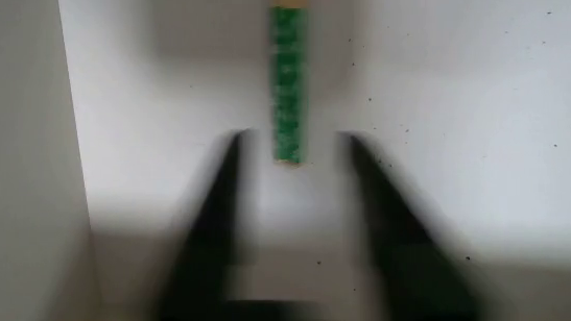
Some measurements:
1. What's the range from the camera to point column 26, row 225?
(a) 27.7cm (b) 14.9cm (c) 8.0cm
b
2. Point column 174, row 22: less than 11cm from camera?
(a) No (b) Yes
a
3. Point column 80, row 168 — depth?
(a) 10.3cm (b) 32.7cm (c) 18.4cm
c
